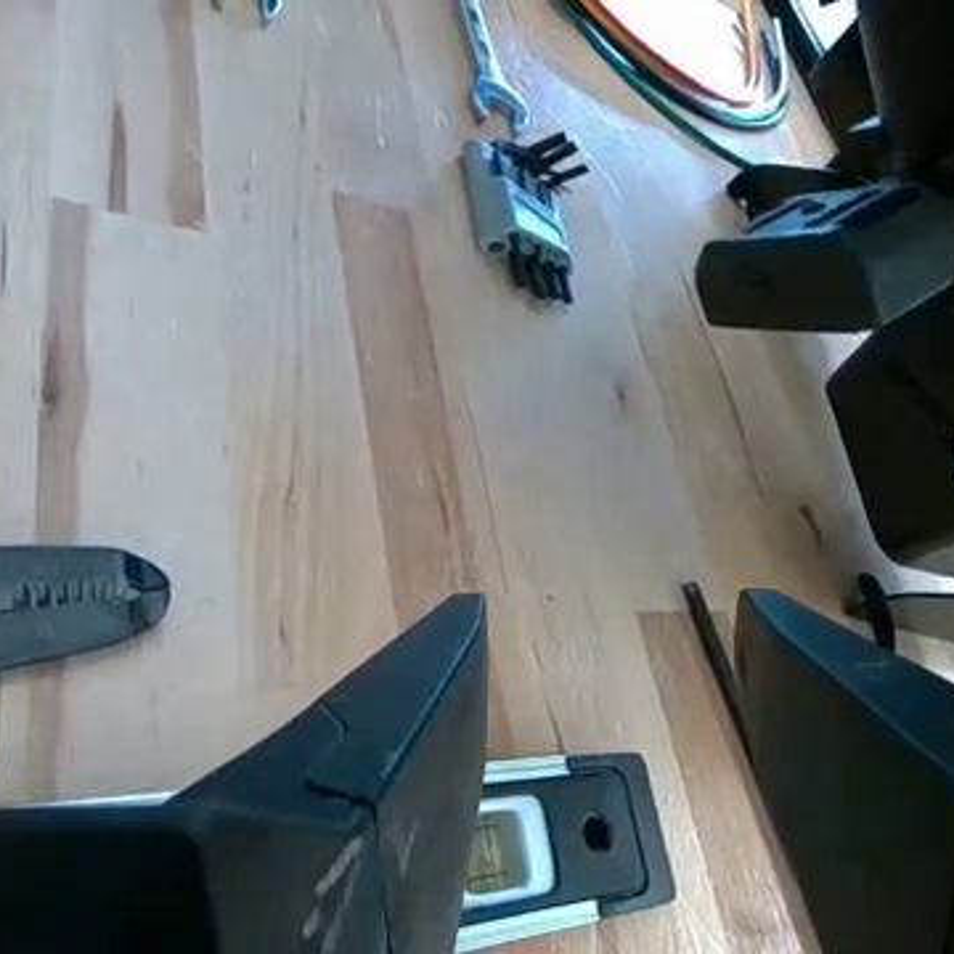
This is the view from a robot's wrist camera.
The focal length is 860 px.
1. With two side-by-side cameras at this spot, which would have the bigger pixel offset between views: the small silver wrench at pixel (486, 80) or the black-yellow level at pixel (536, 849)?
The black-yellow level.
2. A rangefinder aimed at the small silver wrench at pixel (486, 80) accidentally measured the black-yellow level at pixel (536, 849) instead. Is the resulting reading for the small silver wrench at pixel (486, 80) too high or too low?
Too low.
